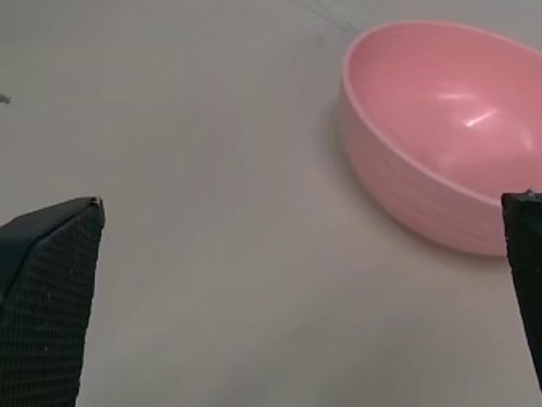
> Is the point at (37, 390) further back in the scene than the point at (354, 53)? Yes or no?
no
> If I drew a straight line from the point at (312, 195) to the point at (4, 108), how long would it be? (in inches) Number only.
5.6
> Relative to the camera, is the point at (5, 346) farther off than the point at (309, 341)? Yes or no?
no
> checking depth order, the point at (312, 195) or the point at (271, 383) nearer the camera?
point at (271, 383)
